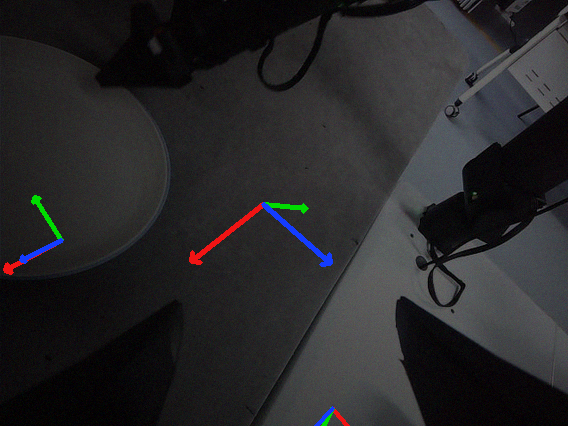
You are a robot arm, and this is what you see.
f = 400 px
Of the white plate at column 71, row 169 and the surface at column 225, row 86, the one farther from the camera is the surface at column 225, row 86.
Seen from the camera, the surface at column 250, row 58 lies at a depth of 504 mm.
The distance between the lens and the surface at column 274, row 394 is 350 mm.
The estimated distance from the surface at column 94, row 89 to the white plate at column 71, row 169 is 86 mm.
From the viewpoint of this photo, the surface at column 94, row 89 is 368 mm away.
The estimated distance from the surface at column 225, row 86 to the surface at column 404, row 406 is 394 mm.
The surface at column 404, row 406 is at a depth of 411 mm.
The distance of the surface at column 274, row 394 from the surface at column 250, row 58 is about 385 mm.
